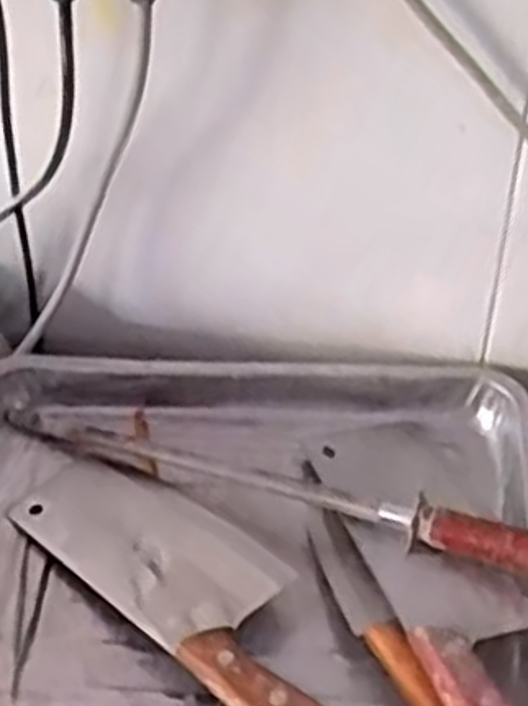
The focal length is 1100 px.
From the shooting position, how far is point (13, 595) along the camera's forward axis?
698 mm

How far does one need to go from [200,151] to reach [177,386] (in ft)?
0.569

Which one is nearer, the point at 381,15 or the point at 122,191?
the point at 381,15

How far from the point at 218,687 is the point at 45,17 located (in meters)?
0.392

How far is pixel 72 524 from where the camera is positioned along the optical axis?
28.32 inches

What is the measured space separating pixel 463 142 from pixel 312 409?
0.230 m

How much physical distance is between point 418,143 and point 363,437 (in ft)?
0.703

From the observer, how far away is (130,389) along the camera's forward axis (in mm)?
816

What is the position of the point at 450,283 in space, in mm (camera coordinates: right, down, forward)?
(124, -46, 749)

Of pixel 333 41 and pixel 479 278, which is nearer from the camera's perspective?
pixel 333 41

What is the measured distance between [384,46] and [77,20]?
0.565 ft

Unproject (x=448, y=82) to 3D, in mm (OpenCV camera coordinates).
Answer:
(103, -150, 635)

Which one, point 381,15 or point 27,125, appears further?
point 27,125

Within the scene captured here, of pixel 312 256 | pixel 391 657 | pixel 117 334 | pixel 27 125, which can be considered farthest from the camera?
pixel 117 334

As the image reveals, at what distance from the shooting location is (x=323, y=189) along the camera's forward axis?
2.388ft

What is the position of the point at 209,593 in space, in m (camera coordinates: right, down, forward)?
(-0.034, 0.149, 0.674)

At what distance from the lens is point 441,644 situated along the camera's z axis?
0.586 m

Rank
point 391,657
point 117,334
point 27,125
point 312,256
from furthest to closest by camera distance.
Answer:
point 117,334 > point 312,256 > point 27,125 > point 391,657

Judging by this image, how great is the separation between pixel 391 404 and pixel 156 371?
17.1cm

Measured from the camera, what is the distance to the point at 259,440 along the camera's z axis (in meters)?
0.787

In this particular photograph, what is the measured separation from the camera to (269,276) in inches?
30.90

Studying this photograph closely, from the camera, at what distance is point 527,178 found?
667 millimetres

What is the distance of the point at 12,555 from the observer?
728mm
